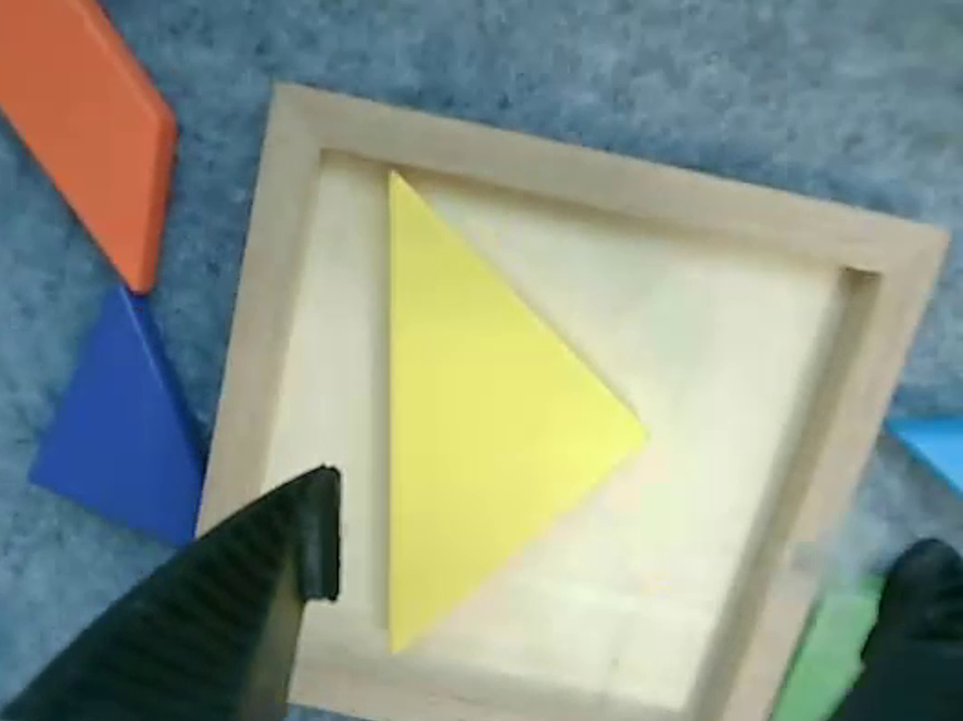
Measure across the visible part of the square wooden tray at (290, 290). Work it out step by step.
Real span: about 12.1 cm
Edges: (223, 379), (842, 515)
Apparent span = sqrt((842 - 223)^2 + (515 - 379)^2) = 634 px
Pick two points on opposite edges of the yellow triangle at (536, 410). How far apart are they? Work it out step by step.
Real span: about 4.6 cm
Edges: (389, 411), (633, 410)
Apparent span = sqrt((633 - 389)^2 + (411 - 410)^2) = 244 px
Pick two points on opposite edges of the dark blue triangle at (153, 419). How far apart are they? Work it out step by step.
Real span: about 2.8 cm
Edges: (70, 383), (201, 440)
Apparent span = sqrt((201 - 70)^2 + (440 - 383)^2) = 143 px
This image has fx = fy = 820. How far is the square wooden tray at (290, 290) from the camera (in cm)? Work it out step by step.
Distance from the camera = focal length * real span / apparent span = 820 * 12.1 / 634 = 15.6 cm
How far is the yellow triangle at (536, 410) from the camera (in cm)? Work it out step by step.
Distance from the camera = focal length * real span / apparent span = 820 * 4.6 / 244 = 15.5 cm
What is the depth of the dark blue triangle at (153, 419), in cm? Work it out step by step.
Distance from the camera = focal length * real span / apparent span = 820 * 2.8 / 143 = 16.1 cm
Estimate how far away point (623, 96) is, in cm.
14.9
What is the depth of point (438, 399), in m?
0.155
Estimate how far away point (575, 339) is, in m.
0.156
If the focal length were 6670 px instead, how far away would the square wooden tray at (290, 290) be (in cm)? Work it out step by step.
Distance from the camera = focal length * real span / apparent span = 6670 * 12.1 / 634 = 127.3 cm
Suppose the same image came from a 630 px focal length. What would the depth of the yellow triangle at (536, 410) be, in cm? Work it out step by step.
Distance from the camera = focal length * real span / apparent span = 630 * 4.6 / 244 = 11.9 cm
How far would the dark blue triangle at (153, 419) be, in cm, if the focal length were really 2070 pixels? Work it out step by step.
Distance from the camera = focal length * real span / apparent span = 2070 * 2.8 / 143 = 40.5 cm
